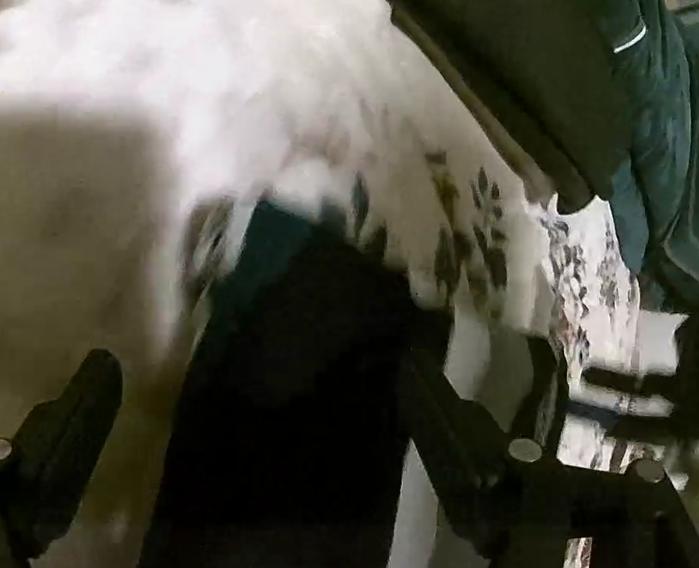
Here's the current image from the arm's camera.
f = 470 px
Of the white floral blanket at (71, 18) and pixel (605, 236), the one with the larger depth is pixel (605, 236).
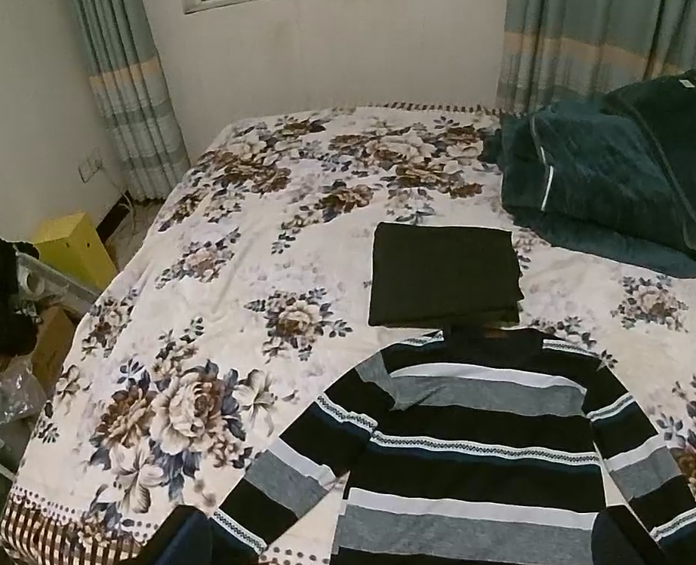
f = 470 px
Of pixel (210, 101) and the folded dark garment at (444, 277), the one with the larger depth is pixel (210, 101).
